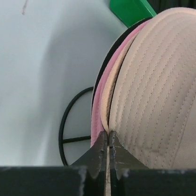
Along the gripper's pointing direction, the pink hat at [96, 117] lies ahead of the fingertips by 0.6 centimeters.
